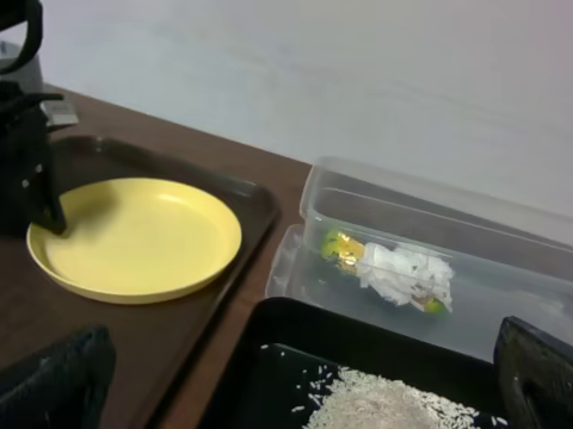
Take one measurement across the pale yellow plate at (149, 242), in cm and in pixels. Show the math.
Actual span ≈ 18.2 cm
Opposite edges: (28, 241), (240, 241)
Span in the image = 240 − 28 = 212 px
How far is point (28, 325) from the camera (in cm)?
27.2
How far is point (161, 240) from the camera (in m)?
0.381
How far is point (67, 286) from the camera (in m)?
0.299
